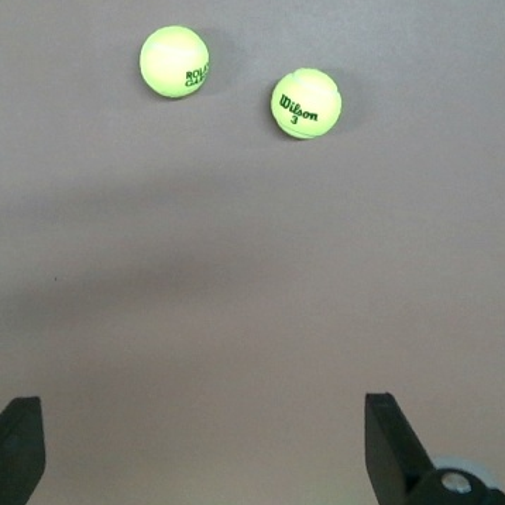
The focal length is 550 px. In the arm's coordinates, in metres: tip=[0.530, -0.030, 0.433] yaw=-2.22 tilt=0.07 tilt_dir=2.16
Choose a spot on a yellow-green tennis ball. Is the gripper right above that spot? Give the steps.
Yellow-green tennis ball: pixel (175, 54)
Going straight down, the gripper lands at: (235, 186)
Offset right in the image ≈ -0.053 m
Offset up in the image ≈ 0.134 m
Image right, in the arm's axes = (cos(yaw), sin(yaw)) = (cos(-2.22), sin(-2.22)) = (-0.605, -0.797)
Image up, in the arm's axes = (-sin(yaw), cos(yaw)) = (0.797, -0.605)
Move = offset right * image right + offset up * image up = -0.053 * (-0.605, -0.797) + 0.134 * (0.797, -0.605) = (0.139, -0.039) m
Target = tip + move = (0.530, -0.030) + (0.139, -0.039) = (0.669, -0.069) m
Length of the move = sqrt(0.139^2 + (-0.039)^2) = 0.144 m
Lined up (within 0.02 m)? 0.144 >= 0.02, so no
